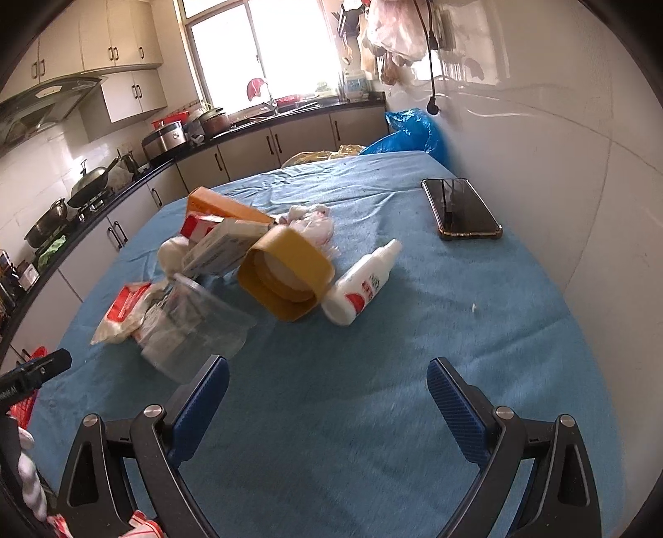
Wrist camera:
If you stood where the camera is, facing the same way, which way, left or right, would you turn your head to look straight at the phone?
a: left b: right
b
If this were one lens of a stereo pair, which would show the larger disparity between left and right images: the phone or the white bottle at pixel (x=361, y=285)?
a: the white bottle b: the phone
a
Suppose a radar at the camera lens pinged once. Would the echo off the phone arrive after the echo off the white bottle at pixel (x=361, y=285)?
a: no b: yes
b
